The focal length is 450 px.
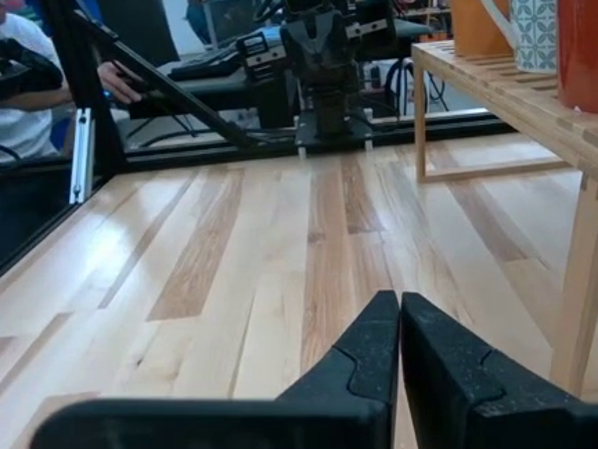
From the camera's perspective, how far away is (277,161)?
0.74m

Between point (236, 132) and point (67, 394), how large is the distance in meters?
0.53

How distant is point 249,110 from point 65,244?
0.77 m

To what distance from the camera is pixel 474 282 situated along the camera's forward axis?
378mm

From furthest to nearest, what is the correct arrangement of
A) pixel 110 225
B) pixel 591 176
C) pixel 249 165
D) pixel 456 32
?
1. pixel 249 165
2. pixel 110 225
3. pixel 456 32
4. pixel 591 176

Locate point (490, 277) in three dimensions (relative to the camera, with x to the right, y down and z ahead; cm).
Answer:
(17.1, 4.7, 38.0)

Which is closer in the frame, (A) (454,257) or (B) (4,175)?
(A) (454,257)

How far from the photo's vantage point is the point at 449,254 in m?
0.43

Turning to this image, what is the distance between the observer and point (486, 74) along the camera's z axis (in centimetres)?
31.1

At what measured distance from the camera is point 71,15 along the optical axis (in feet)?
2.23

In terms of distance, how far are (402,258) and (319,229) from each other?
116 millimetres

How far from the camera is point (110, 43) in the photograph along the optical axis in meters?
0.72

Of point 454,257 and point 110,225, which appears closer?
point 454,257

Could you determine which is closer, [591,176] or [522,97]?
[591,176]

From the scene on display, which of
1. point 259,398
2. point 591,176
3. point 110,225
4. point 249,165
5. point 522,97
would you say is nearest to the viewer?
point 591,176

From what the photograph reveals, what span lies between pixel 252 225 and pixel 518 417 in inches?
20.35

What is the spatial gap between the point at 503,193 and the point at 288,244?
0.27m

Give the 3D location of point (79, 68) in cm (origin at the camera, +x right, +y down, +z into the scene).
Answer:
(-31.9, -22.9, 70.8)

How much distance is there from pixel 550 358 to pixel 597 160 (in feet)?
0.56

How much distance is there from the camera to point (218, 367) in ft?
1.10

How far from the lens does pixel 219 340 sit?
364 mm

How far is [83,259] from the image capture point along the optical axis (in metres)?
0.53

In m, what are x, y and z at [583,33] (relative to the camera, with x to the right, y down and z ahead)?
(0.131, -0.088, 0.191)
